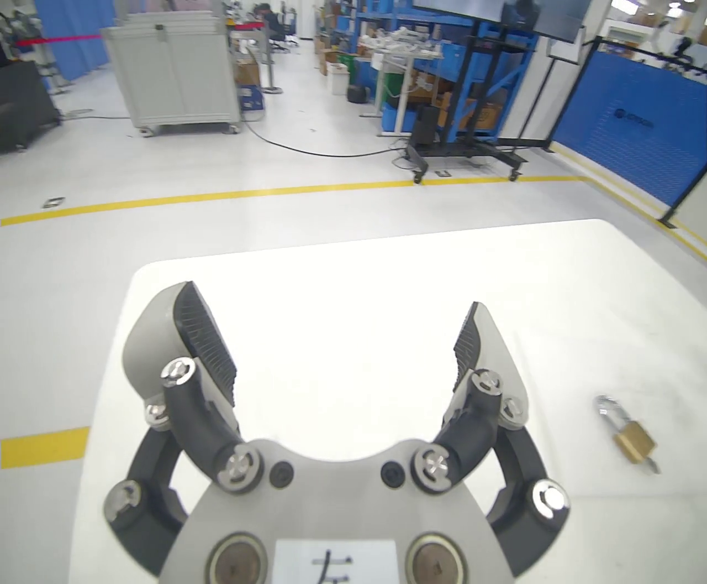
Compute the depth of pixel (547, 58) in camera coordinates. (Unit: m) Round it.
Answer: 2.2 m
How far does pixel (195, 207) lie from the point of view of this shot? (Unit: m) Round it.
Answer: 1.7 m
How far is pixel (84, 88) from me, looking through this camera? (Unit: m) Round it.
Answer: 3.3 m
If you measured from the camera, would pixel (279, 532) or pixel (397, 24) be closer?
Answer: pixel (279, 532)
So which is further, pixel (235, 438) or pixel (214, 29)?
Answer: pixel (214, 29)
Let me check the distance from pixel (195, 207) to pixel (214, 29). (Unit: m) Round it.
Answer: 1.6 m
